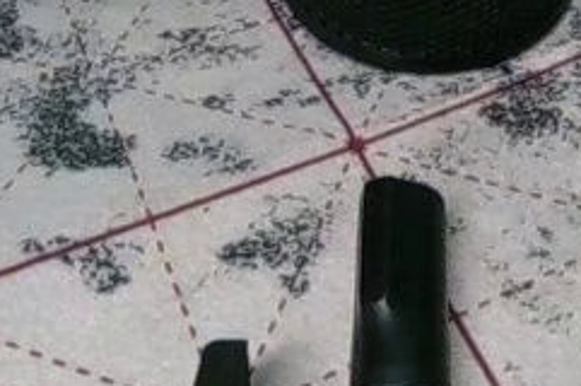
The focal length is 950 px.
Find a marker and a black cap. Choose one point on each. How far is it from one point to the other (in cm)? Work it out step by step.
Marker: at (398, 382), depth ≈ 17.3 cm
Black cap: at (398, 293), depth ≈ 18.3 cm
Difference across the image ≈ 1.4 cm
Depth difference = 18.3 - 17.3 = 1.0 cm
Total distance = sqrt(difference across the image^2 + depth difference^2) = sqrt(1.4^2 + 1.0^2) = 1.7 cm
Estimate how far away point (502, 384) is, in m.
0.19
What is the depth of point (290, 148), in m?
0.23
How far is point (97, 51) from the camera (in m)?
0.25
